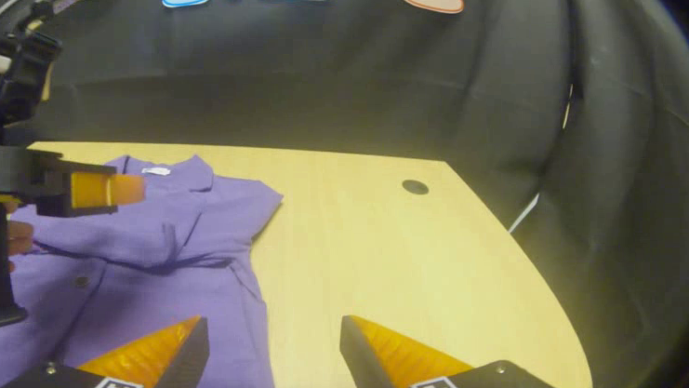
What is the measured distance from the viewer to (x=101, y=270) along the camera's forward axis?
24.1cm

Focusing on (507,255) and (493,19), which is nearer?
(507,255)

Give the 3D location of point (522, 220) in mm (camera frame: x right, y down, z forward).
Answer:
(489, 82, 704)

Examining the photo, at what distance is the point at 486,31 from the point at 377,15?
0.262m

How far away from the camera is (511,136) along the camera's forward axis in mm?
630

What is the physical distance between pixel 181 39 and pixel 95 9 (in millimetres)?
272

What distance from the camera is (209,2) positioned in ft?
1.375

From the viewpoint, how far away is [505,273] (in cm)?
36.4

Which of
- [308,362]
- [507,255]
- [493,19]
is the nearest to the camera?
[308,362]

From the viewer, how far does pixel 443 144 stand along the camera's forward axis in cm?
68.2

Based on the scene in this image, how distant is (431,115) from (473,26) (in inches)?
10.39

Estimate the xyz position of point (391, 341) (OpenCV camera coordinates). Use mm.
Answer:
(25, 76, 122)

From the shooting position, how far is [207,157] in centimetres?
54.4

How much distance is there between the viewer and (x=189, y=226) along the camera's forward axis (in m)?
0.326

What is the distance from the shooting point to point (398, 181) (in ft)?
1.821

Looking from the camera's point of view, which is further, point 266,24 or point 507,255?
point 266,24

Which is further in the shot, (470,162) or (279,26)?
(470,162)

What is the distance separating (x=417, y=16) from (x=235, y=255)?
0.593 m

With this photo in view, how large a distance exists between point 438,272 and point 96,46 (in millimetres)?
826

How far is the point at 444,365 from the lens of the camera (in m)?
0.097

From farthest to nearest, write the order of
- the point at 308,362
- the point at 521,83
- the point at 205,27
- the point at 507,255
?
the point at 521,83 → the point at 205,27 → the point at 507,255 → the point at 308,362

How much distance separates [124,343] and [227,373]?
4.06 inches

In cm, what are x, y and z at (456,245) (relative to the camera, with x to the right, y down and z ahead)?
(16.5, 8.3, 40.8)
